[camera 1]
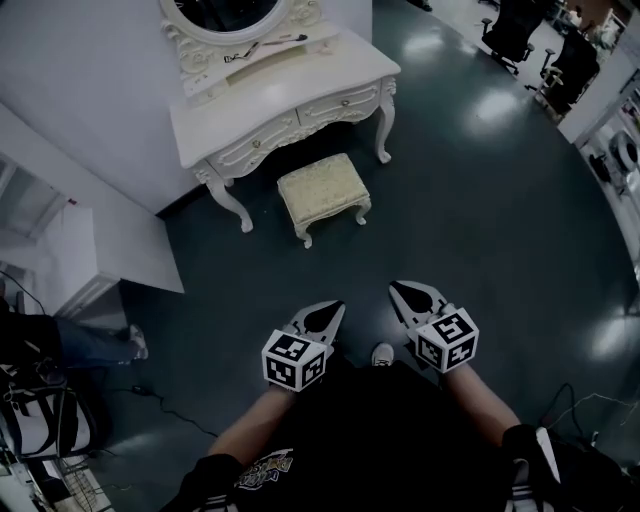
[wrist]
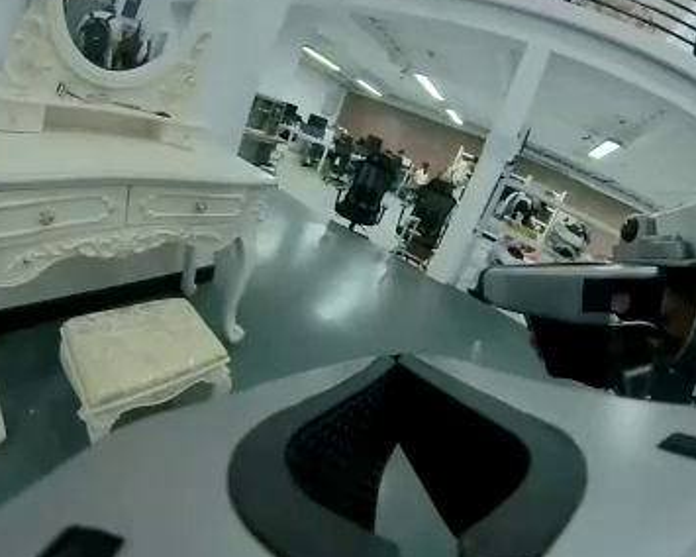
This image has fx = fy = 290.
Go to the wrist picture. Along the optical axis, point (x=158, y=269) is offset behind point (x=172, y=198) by fifty-seven centimetres.
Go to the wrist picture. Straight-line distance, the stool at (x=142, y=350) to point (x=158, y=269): eighty centimetres.
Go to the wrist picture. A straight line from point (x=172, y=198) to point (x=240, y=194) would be twenty-three centimetres long.
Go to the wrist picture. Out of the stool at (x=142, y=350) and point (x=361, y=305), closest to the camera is the stool at (x=142, y=350).
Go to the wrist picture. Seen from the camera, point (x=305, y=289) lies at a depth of one hundred ninety-six centimetres.
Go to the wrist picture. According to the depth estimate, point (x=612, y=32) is one hundred twenty-three centimetres from the camera.
